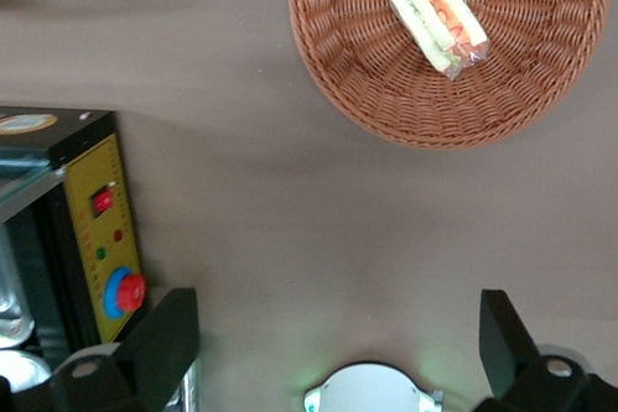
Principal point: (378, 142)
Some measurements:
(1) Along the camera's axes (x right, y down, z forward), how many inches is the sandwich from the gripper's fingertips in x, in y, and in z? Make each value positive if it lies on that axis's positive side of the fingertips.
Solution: 2.1, -6.7, 9.5
